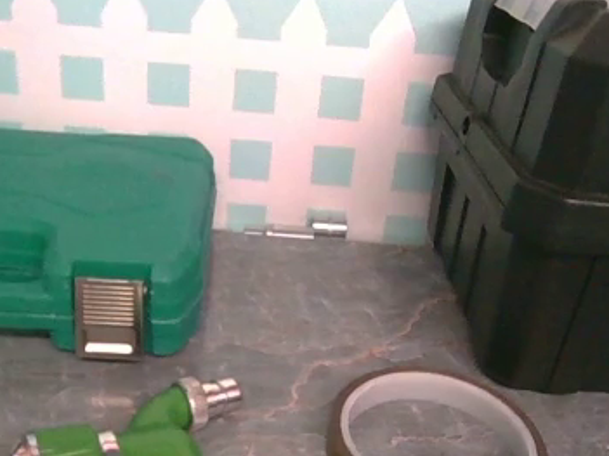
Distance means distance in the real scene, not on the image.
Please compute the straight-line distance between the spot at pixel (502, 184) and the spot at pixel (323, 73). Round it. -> About 20 centimetres.
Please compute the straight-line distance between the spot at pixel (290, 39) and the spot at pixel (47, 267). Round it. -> About 24 centimetres.
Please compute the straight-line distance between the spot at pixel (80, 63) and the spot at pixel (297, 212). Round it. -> About 18 centimetres.
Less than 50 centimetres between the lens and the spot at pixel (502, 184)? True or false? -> true
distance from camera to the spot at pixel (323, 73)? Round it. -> 48 centimetres, roughly.
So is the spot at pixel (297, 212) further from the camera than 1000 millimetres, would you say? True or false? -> false
